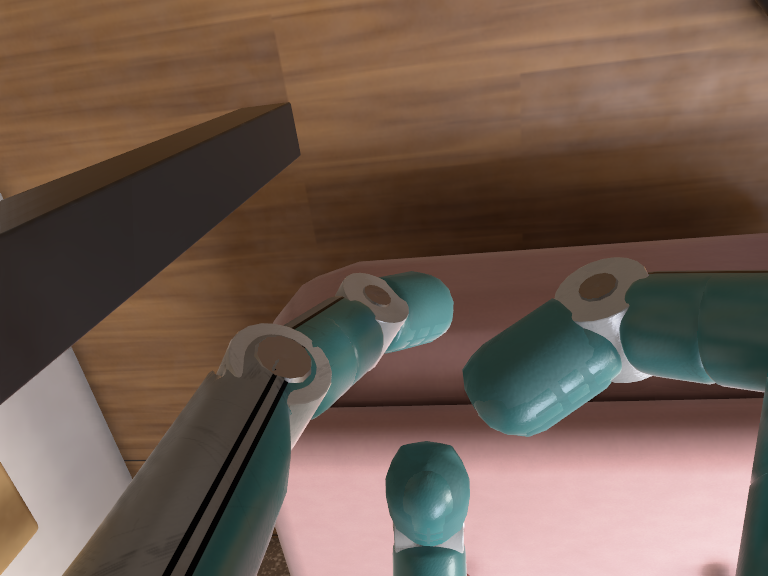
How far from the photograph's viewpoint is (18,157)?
0.959 m

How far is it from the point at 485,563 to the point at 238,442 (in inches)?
21.85

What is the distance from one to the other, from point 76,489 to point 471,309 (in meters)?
1.036

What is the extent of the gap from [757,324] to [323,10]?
33.31 inches

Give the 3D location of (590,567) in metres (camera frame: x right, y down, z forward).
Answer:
(0.207, 0.281, 0.522)

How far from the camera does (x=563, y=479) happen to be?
47.5 centimetres

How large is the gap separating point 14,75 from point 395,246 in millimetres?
717

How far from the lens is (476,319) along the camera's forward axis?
0.572 meters

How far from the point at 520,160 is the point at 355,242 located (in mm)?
319

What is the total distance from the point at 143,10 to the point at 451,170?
549mm

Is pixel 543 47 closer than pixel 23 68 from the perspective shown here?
Yes

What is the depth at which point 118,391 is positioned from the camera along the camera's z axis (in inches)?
46.90

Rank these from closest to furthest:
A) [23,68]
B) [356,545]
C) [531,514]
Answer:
[531,514]
[356,545]
[23,68]

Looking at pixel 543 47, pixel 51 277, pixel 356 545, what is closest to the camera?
pixel 51 277

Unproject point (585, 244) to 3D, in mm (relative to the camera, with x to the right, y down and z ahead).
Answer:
(348, -75, 899)

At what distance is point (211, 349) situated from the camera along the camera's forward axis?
1103 millimetres

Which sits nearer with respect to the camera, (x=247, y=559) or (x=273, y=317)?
(x=247, y=559)

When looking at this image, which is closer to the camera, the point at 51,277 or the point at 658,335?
the point at 658,335

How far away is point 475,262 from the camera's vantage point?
67.6 cm

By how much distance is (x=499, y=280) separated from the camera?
621 mm

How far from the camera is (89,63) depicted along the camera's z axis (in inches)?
34.11

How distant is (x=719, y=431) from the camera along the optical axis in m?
0.453

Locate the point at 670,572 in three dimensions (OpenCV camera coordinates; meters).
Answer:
(0.282, 0.280, 0.512)
